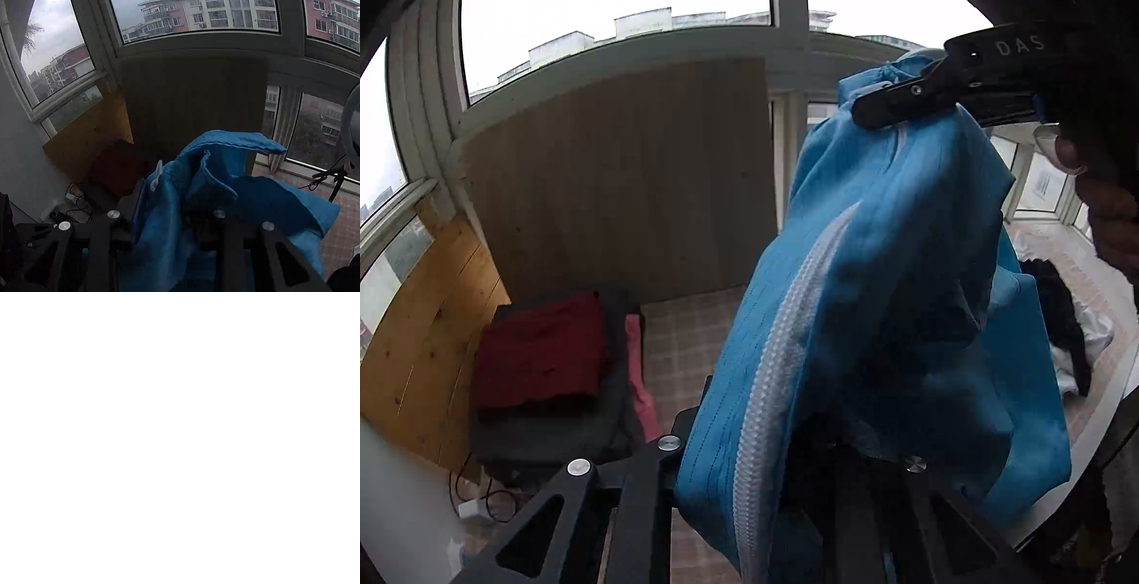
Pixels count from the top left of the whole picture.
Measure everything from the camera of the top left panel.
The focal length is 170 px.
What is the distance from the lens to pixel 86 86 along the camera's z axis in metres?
0.553

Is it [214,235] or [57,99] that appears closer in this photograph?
[214,235]

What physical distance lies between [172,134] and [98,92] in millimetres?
380

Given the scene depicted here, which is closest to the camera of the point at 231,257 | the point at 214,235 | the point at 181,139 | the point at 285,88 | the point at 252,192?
the point at 231,257

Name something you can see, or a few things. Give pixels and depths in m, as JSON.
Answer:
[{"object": "blue garment", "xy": [192, 203], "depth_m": 0.091}]

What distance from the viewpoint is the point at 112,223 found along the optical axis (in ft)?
0.231

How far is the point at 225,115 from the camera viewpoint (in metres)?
0.454

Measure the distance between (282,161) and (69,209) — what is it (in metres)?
0.839

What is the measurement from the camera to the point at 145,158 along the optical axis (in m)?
0.542

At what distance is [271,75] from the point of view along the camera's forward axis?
33.5cm

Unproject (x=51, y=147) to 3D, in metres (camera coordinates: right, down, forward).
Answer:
(-0.464, 0.010, 0.473)

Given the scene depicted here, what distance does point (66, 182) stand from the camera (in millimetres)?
583

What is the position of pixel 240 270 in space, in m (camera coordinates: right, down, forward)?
(0.024, 0.047, 0.046)

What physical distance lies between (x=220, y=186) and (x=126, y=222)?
5.1 cm

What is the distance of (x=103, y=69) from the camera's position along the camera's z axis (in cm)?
59.6

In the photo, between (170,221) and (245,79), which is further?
(245,79)

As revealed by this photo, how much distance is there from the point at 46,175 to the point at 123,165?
0.350 m

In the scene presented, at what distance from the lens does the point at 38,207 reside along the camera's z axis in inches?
18.24
